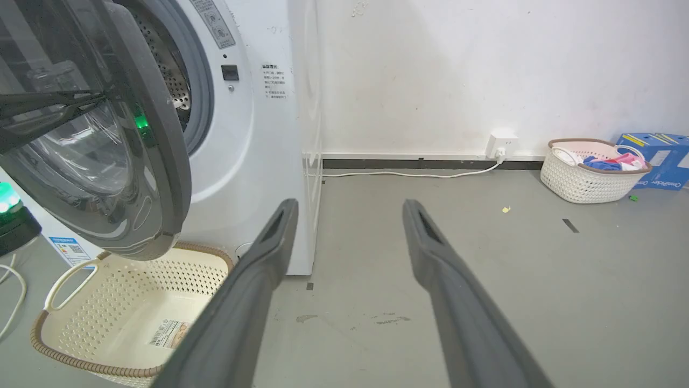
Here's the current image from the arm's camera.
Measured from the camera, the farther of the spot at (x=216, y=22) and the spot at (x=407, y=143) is the spot at (x=407, y=143).
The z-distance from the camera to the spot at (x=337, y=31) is 32.0 inches.
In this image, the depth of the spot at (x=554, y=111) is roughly 37.5 inches.
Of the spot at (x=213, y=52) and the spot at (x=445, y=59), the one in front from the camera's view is the spot at (x=213, y=52).
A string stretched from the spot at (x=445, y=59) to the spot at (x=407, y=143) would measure 12.1 inches.
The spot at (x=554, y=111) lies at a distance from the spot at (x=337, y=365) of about 43.8 inches.
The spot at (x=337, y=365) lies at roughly 20.0 inches from the camera.
